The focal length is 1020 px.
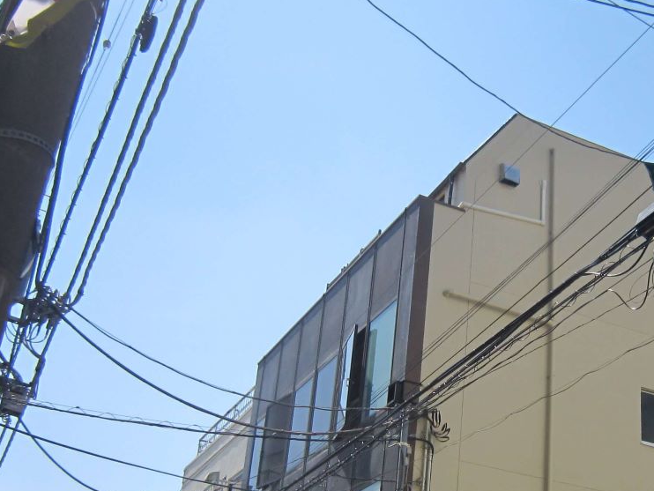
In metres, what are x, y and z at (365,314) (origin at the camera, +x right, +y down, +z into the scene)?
(0.77, 1.37, 20.22)

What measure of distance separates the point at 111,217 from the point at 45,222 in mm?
956

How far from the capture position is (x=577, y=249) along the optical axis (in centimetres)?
1817

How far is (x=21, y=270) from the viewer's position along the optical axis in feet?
14.4

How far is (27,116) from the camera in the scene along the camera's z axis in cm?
459

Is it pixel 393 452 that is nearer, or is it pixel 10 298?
pixel 10 298

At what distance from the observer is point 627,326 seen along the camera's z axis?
1885cm

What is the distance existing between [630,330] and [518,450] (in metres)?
3.67

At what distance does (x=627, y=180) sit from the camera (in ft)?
65.3

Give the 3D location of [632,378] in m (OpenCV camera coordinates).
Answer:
(5.72, 2.47, 18.45)

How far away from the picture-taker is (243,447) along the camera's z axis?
94.6ft

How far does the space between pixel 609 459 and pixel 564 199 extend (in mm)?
5168

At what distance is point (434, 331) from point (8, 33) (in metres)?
13.4

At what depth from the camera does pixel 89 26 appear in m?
5.04

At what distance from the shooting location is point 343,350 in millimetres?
21011

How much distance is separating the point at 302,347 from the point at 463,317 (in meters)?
6.89

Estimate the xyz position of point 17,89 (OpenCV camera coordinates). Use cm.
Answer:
(-129, -64, 467)

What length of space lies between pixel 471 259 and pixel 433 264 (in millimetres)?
791

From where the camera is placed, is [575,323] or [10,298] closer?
[10,298]

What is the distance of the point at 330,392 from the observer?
69.5 feet
